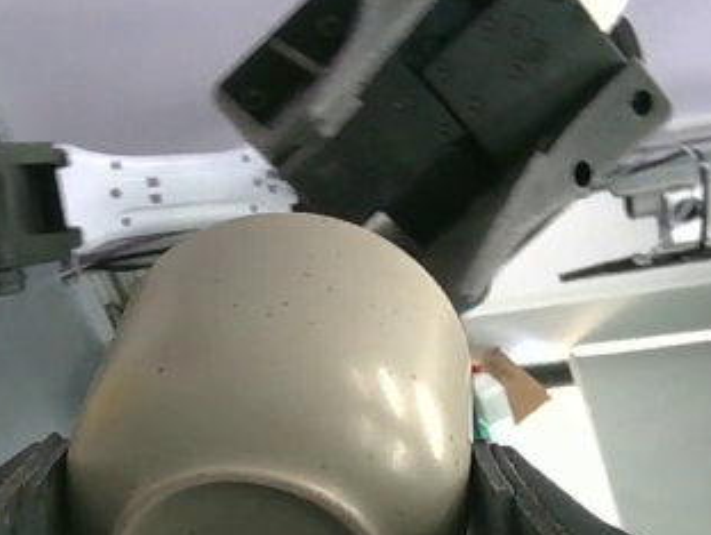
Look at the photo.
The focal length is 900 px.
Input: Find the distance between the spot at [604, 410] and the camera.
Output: 3215 mm.
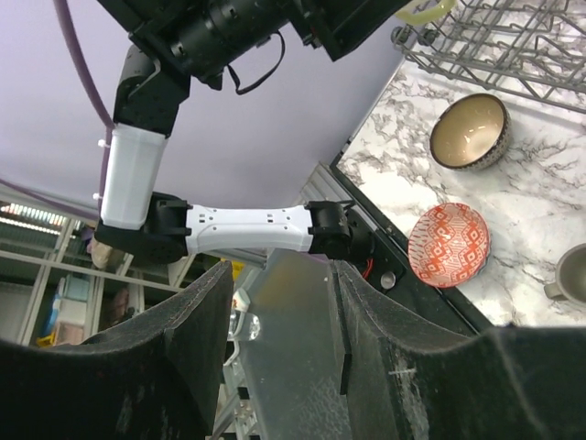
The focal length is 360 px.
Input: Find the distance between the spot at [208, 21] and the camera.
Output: 302 mm.
